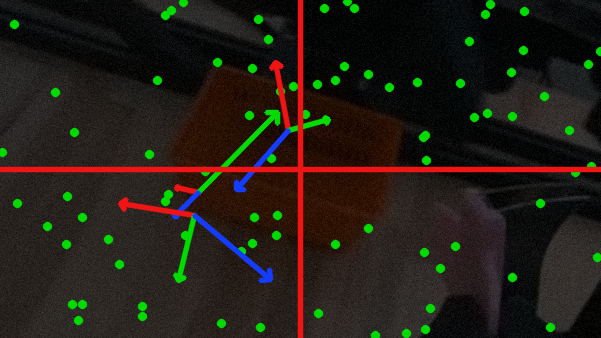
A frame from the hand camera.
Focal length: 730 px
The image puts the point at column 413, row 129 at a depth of 64.4 cm.
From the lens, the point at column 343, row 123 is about 59.3 cm away.
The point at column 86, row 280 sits 49.8 cm from the camera.
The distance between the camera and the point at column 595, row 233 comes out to 61.0 cm.
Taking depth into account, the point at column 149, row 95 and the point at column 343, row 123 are 16.5 cm apart.
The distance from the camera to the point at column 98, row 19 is 66.6 cm.
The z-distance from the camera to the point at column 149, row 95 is 63.5 cm.
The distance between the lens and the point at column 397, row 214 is 58.6 cm.
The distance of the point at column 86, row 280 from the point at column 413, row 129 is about 29.9 cm.
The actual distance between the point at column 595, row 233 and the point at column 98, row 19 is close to 46.9 cm.
